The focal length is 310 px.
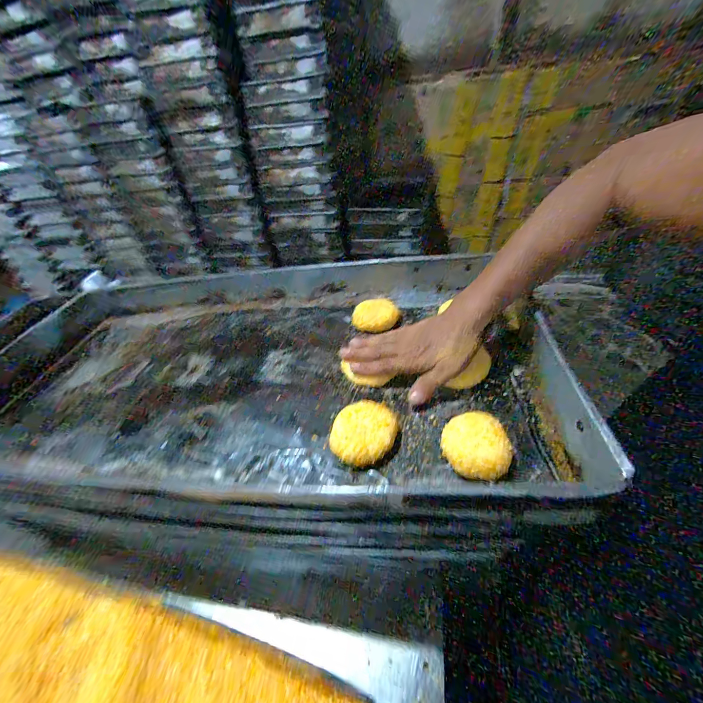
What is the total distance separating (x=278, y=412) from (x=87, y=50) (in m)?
1.81

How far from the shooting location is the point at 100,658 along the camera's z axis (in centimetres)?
35.8

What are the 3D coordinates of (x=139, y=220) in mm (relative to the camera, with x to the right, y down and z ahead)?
(-1128, -697, 1641)

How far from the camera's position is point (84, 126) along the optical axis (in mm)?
1396

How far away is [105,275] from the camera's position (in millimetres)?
1813

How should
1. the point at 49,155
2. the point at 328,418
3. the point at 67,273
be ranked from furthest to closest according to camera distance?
the point at 67,273 > the point at 49,155 > the point at 328,418

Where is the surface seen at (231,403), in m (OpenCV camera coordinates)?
(-0.153, 0.067, 0.393)

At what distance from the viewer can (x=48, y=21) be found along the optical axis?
115.6 centimetres

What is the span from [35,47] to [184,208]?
2.327 ft

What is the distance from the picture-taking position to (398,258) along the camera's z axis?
1.624 feet

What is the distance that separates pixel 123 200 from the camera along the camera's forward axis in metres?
1.55

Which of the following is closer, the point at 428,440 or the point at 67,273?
the point at 428,440

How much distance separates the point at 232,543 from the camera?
17.34 inches

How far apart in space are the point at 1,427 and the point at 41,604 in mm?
243

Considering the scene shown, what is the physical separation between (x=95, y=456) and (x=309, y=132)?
126.4 centimetres

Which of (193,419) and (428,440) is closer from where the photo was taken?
(428,440)

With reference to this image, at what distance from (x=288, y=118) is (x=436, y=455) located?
147.5cm

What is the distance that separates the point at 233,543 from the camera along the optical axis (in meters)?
0.44

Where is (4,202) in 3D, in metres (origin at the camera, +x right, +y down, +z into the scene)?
(-1.834, -0.787, 1.630)

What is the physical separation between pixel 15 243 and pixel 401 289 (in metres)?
2.44

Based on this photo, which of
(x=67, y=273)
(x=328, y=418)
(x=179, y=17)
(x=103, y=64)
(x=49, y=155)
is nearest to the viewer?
(x=328, y=418)

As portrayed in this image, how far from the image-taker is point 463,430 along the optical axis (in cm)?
29.6
